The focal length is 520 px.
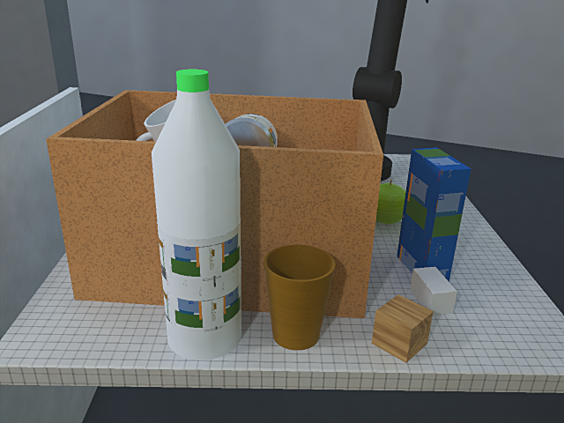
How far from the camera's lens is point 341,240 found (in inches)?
24.18

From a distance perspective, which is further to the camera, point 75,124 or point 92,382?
point 75,124

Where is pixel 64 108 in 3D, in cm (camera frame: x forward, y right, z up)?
(111.3, -46.8, 22.1)

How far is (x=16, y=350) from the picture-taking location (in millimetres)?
590

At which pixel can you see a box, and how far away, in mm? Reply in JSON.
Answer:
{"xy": [432, 210], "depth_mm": 688}

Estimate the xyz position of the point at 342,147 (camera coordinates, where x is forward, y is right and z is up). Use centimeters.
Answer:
(82.6, 9.7, 10.2)

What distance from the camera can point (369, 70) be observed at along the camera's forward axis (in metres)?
1.02

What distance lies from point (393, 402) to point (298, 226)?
0.91 m

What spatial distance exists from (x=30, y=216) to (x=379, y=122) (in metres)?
0.70

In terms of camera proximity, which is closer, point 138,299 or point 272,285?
point 272,285

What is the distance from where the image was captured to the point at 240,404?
1.32 metres

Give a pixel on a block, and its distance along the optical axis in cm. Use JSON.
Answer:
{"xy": [433, 290], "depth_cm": 65.8}

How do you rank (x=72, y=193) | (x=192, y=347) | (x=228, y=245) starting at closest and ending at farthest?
(x=228, y=245) < (x=192, y=347) < (x=72, y=193)

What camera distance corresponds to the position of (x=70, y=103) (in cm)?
114.1

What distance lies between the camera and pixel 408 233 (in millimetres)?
760

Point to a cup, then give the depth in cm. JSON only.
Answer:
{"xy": [298, 297], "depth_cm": 55.8}

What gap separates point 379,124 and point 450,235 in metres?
0.41

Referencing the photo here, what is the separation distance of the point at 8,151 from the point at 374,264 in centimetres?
64.1

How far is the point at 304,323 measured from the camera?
0.58 metres

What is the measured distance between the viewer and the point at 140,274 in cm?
65.6

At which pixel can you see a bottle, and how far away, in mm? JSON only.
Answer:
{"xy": [198, 224], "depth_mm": 509}
